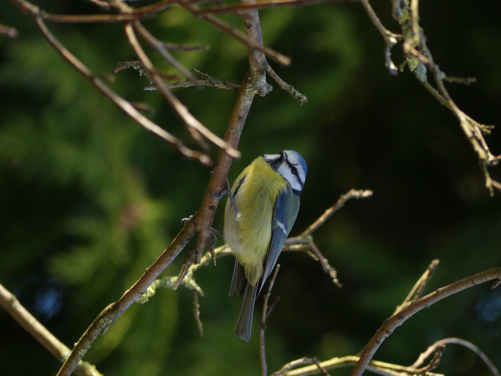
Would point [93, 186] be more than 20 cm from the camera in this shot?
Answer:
yes
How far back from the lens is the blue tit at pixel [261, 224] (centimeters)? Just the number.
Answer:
35.2
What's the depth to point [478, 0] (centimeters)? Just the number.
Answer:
45.1
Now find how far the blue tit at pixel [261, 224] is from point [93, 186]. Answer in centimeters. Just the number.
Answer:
12.9
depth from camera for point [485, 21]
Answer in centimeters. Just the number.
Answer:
44.6
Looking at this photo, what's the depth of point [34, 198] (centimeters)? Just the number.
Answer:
46.4
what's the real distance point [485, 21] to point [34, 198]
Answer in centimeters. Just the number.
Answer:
36.0
